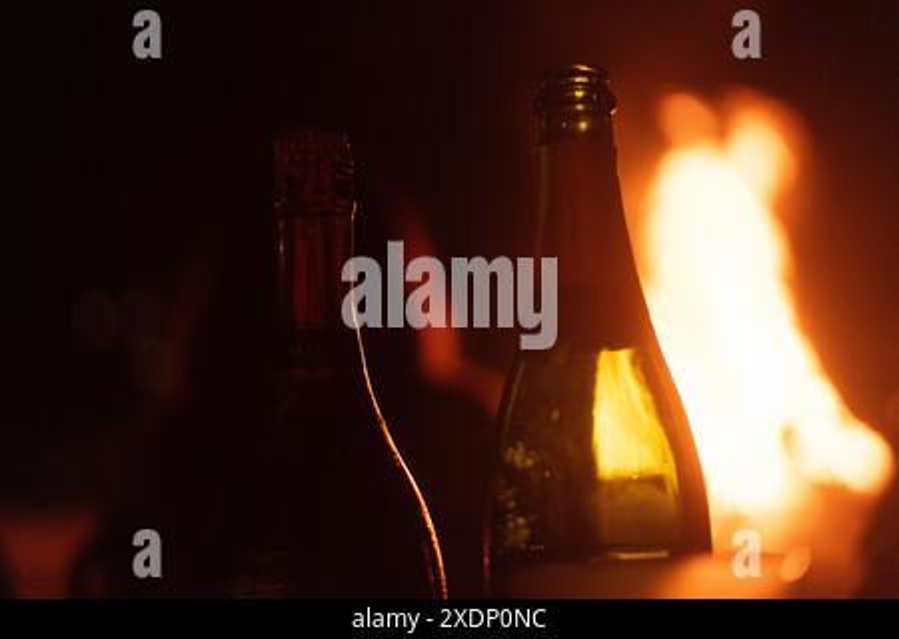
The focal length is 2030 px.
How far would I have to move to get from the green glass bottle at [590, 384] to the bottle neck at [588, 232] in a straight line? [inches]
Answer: about 2.4 inches
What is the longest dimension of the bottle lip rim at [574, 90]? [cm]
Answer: about 2.7 centimetres
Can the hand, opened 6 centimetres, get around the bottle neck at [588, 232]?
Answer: yes
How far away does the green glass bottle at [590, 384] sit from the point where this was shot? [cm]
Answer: about 80.6 centimetres
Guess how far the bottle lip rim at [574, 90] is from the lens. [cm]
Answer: about 77.1 centimetres
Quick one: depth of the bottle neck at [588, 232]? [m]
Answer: about 0.795 metres
